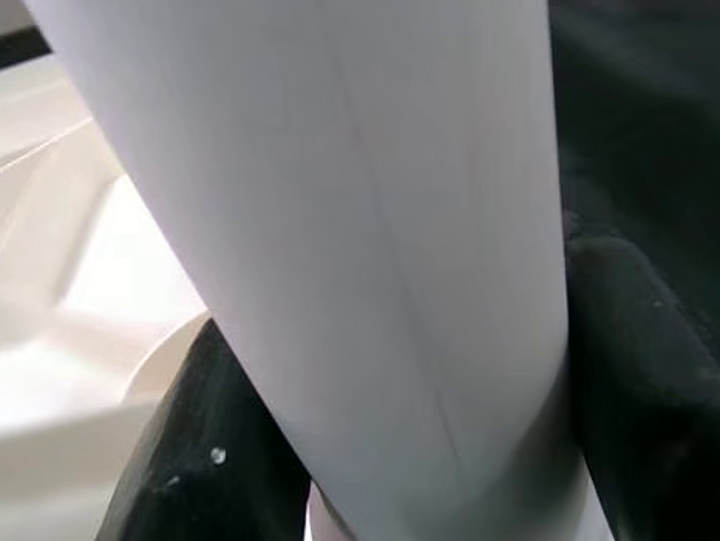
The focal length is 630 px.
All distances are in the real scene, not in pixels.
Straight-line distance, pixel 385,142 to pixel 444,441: 30 mm.
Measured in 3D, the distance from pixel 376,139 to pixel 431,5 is 13 mm.
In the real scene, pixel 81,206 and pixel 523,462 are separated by 268 mm, point to point.
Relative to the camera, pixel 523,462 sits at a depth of 67 mm.
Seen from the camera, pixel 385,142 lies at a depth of 60 mm.
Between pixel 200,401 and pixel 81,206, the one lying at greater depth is pixel 81,206.
